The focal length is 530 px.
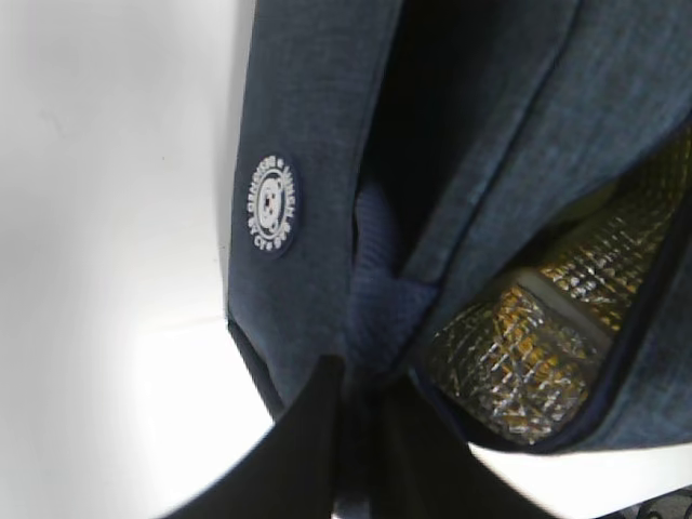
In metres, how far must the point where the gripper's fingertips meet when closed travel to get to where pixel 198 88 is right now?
0.168

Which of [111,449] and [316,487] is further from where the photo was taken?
[111,449]

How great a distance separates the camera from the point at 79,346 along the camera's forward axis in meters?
0.243

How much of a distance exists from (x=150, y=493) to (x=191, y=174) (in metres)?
0.156

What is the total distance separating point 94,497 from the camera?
0.844 feet

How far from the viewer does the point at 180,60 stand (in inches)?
9.11

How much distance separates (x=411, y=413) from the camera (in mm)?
90

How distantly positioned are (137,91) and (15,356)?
130 millimetres

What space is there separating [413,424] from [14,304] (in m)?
0.216

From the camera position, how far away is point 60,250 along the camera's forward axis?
0.770ft

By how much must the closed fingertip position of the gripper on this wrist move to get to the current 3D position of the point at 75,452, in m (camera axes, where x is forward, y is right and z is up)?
(0.135, -0.131, -0.064)

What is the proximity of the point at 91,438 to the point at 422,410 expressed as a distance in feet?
0.721

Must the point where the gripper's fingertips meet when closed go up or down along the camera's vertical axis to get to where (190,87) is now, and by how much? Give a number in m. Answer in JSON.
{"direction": "up", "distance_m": 0.103}

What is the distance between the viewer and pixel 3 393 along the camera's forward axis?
243mm

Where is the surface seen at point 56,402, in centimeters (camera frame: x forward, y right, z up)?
(24.8, -13.4, -7.4)

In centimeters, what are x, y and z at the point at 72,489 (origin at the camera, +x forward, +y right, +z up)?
(25.6, -13.0, -11.8)

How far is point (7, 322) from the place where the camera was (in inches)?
9.31

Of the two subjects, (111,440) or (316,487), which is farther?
(111,440)

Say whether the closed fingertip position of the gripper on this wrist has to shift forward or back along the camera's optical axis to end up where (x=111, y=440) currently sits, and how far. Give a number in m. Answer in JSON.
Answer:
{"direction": "forward", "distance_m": 0.136}

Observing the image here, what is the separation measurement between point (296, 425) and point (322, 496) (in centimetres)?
2.0

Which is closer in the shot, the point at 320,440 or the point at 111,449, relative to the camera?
the point at 320,440

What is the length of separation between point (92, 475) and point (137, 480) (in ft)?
0.069

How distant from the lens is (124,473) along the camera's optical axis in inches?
10.18

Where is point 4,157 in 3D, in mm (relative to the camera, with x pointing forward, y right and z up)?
(227, -144, 36)

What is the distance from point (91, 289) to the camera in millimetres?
239
